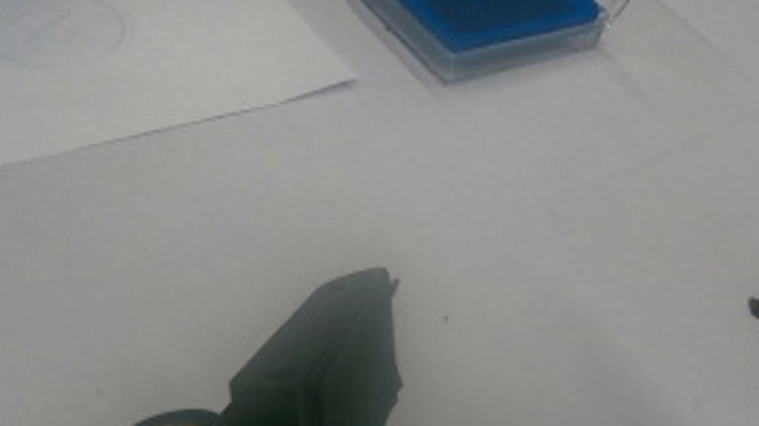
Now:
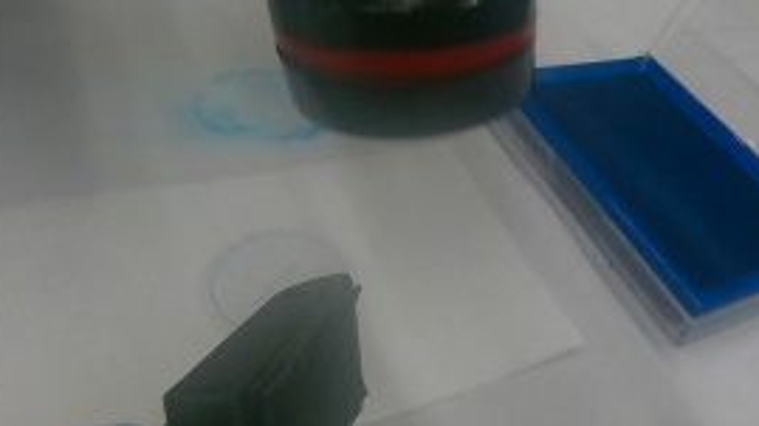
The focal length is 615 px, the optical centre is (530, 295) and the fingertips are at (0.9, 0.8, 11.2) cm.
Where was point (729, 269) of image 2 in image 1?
[486, 18]
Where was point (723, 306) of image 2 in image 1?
[480, 46]
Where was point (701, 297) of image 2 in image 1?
[459, 38]
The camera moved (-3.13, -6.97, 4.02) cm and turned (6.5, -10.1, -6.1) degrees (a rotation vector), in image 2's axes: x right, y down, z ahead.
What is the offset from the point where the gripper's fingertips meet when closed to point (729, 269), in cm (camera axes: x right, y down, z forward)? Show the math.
In image 1: (486, 18)
Lens distortion: small
Without the rotation = (486, 18) rotated by (-6.5, 10.1, 6.1) degrees = (619, 99)
Shift in y = 99 - 269 = -170 px
Pixels from centre = 99 - 295 = -196 px
Depth = (focal length × move down - pixels from centre × move ahead) / shift = (615 × (-6.97) - (-196) × 4.02) / (-170) = (-4286.55 - (-787.92)) / (-170) = -3498.63 / (-170) = 20.6 cm
Right of the camera = (x - centre x) × depth / focal length = (729 - 530) × 20.6 / 615 = 6.7 cm
Down from the camera = (y - centre y) × depth / focal length = (269 - 295) × 20.6 / 615 = -0.9 cm
From the fingertips = (right, down, depth) - fingertips = (6.7, -0.9, 20.6) - (0.9, 0.8, 11.2) = (5.8, -1.7, 9.4) cm
If I closed now, would that point be between the fingertips? no
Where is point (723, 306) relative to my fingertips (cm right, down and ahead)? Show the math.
In image 1: (480, 46)
Lens distortion: small
Without the rotation = (480, 46) rotated by (-6.5, 10.1, 6.1) degrees = (611, 125)
Shift in y = 125 - 306 = -181 px
Pixels from centre = 125 - 295 = -170 px
Depth = (focal length × move down - pixels from centre × move ahead) / shift = (615 × (-6.97) - (-170) × 4.02) / (-181) = (-4286.55 - (-683.4)) / (-181) = -3603.15 / (-181) = 19.9 cm
Right of the camera = (x - centre x) × depth / focal length = (723 - 530) × 19.9 / 615 = 6.2 cm
Down from the camera = (y - centre y) × depth / focal length = (306 - 295) × 19.9 / 615 = 0.4 cm
From the fingertips = (right, down, depth) - fingertips = (6.2, 0.4, 19.9) - (0.9, 0.8, 11.2) = (5.3, -0.4, 8.7) cm
If I closed now, would that point be between the fingertips? no
